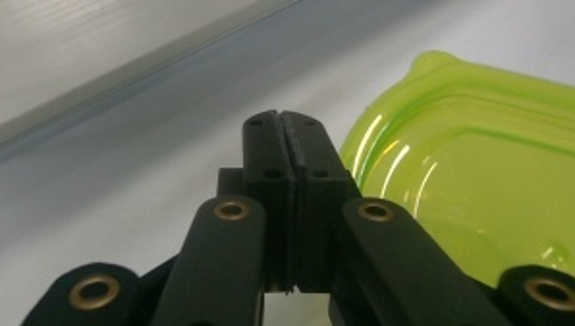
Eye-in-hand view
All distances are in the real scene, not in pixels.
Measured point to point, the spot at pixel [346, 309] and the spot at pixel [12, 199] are 5.1 inches apart.
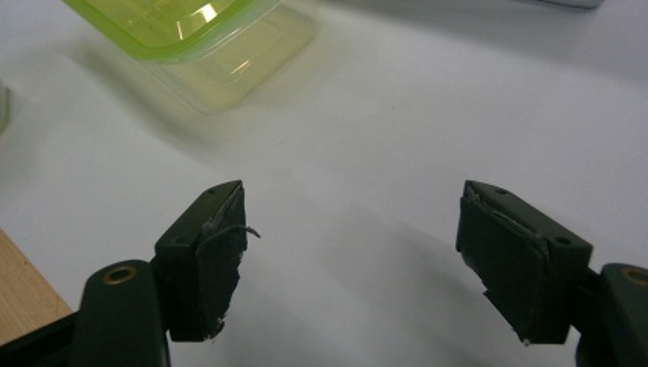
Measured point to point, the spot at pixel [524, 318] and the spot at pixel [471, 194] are 1.3 inches apart.
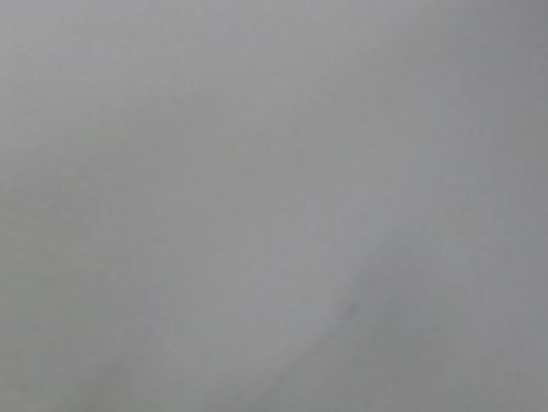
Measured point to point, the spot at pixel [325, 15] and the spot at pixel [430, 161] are 2.0 inches apart.
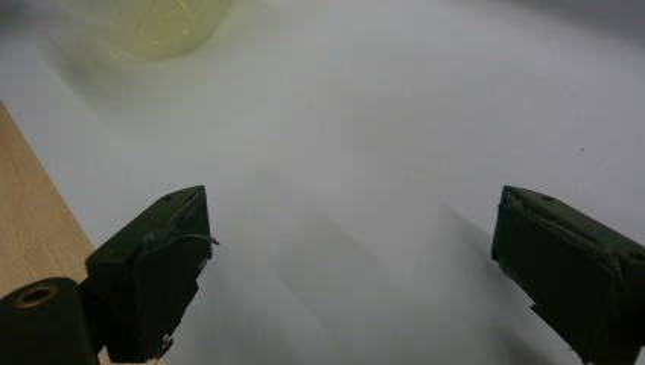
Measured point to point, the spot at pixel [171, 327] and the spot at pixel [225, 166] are 3.2 inches apart.
